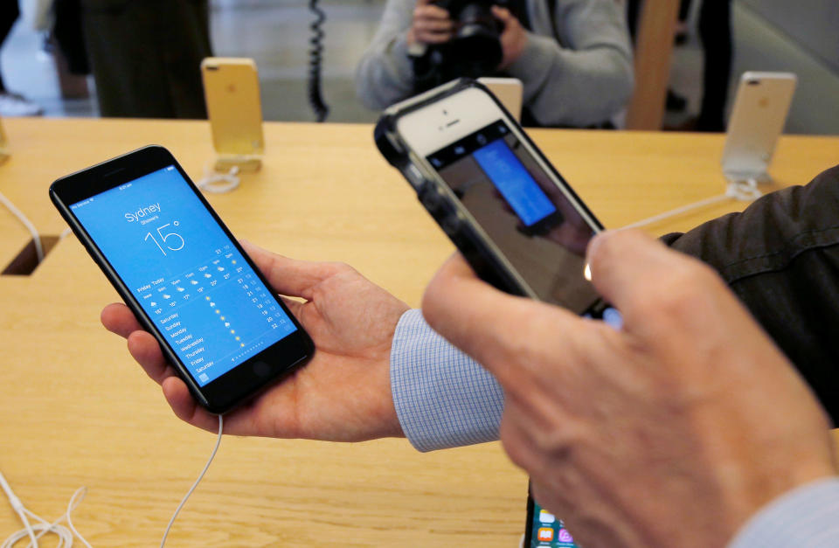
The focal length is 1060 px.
Input: Do you know how wide the black iphone at [183, 274] is?
Output: A gripper closing on the black iphone at [183, 274] needs an opening of about 2.6 in.
Input: Need to know how long the black iphone at [183, 274] is before moving on.
Output: The longest visible dimension of the black iphone at [183, 274] is 6.0 in.
